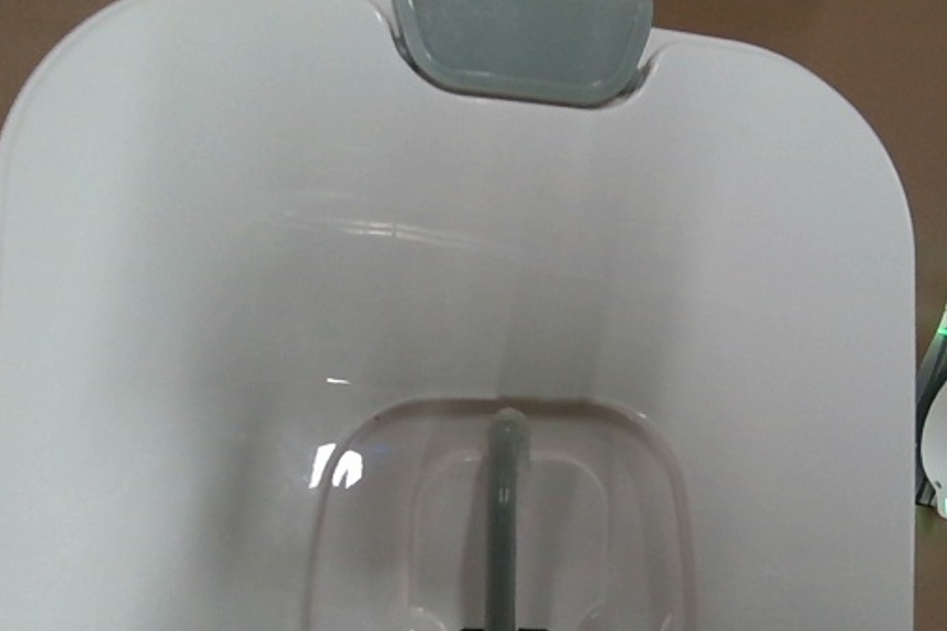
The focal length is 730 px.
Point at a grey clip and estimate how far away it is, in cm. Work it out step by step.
Pixel: (485, 34)
Endpoints: (398, 20), (638, 57)
Size in the image = sqrt((638 - 398)^2 + (57 - 20)^2) = 243 px
Actual size: about 5.5 cm
Distance from the camera = focal length * actual size / size in the image = 730 * 5.5 / 243 = 16.5 cm
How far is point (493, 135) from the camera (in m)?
0.172
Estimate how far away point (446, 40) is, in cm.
16.2
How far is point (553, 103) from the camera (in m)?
0.171
